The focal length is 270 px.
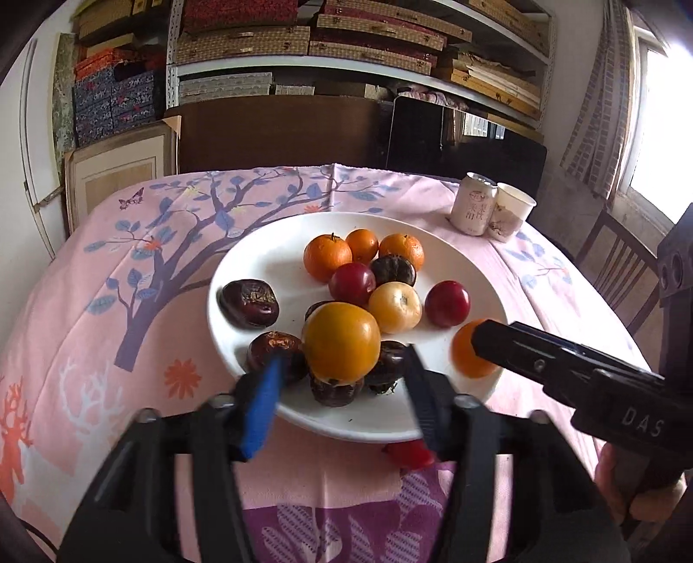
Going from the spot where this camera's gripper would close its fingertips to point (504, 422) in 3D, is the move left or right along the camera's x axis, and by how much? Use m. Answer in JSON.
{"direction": "right", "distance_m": 0.051}

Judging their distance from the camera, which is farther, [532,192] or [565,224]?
[532,192]

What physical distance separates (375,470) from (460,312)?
0.142 meters

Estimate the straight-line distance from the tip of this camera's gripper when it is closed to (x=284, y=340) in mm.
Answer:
54

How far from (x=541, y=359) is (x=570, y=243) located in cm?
155.9

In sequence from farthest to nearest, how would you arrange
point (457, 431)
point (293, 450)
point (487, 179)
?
1. point (487, 179)
2. point (293, 450)
3. point (457, 431)

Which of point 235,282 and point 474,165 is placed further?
point 474,165

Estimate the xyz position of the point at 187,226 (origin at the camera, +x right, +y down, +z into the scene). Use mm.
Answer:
(-210, -78, 309)

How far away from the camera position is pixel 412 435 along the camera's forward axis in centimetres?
12.3

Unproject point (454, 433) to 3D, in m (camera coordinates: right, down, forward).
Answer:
(0.033, 0.044, 0.064)

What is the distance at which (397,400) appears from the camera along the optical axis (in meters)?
0.168

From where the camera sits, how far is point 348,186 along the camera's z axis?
453mm

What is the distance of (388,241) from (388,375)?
0.469 feet

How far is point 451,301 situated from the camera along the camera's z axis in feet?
0.685

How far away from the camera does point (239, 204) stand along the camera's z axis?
1.208 feet

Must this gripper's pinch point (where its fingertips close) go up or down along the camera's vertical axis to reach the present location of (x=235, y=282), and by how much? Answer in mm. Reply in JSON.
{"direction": "up", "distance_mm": 37}

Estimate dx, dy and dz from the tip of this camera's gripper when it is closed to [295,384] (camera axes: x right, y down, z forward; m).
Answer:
(-0.030, 0.029, 0.030)

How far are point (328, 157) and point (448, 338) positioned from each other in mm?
1006

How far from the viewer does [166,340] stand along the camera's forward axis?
0.605 feet

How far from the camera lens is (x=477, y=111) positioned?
1019mm

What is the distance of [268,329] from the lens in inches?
7.99

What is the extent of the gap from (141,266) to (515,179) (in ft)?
5.100

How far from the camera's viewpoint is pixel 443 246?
28.8 centimetres

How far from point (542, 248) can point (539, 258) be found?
0.048 metres

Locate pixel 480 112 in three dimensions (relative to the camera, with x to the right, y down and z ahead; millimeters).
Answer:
(692, -867, 999)

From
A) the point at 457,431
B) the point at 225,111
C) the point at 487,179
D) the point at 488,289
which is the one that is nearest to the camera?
the point at 457,431

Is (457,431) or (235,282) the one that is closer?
(457,431)
